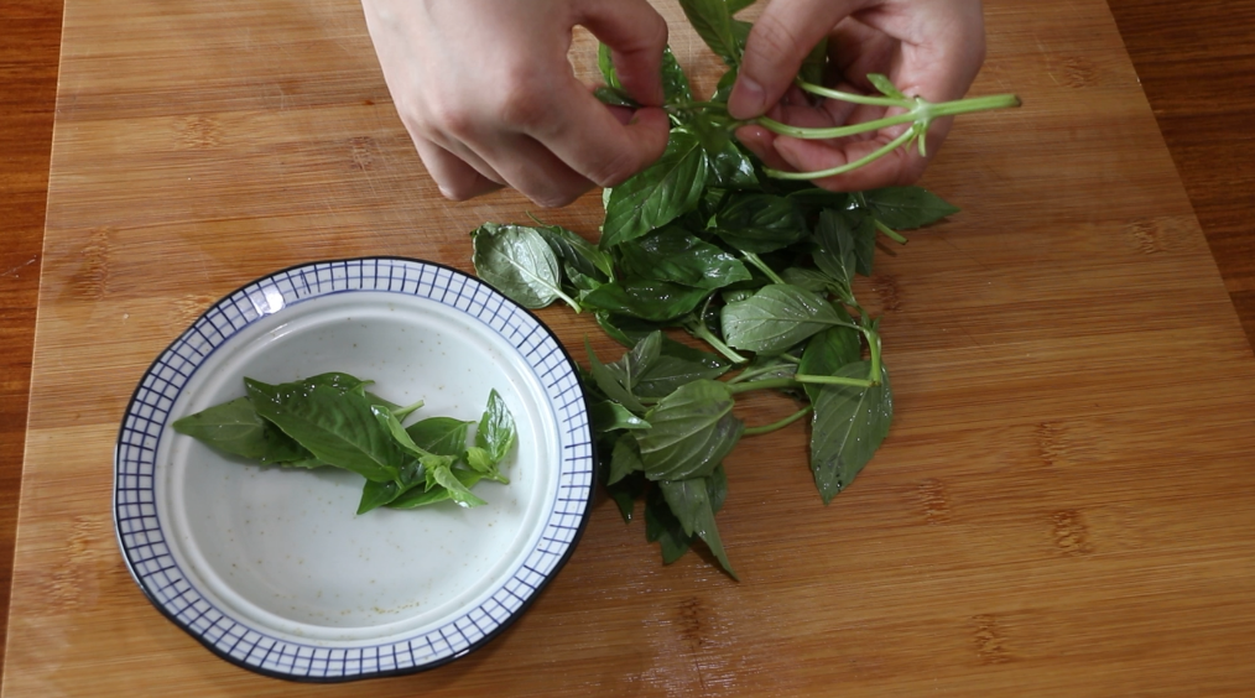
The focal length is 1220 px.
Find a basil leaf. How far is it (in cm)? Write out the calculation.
Location: (331, 426)
Edge pixels: (245, 379), (400, 463)
Size in the image = √((400 − 245)² + (463 − 379)²) = 176 px
True size ≈ 6.8 cm
Distance from the camera = focal length × true size ÷ size in the image = 1220 × 6.8 ÷ 176 = 47.1 cm
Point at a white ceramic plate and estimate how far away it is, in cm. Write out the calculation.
Location: (306, 522)
Edge pixels: (129, 560), (577, 390)
Size in the image = √((577 − 129)² + (560 − 390)²) = 479 px
True size ≈ 18.4 cm
Distance from the camera = focal length × true size ÷ size in the image = 1220 × 18.4 ÷ 479 = 46.9 cm
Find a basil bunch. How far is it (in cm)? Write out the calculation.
Location: (360, 438)
Edge pixels: (177, 421), (501, 461)
Size in the image = √((501 − 177)² + (461 − 421)²) = 326 px
True size ≈ 12.6 cm
Distance from the camera = focal length × true size ÷ size in the image = 1220 × 12.6 ÷ 326 = 47.2 cm
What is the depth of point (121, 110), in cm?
55.4
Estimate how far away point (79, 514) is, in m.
0.48
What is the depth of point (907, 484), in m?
0.51
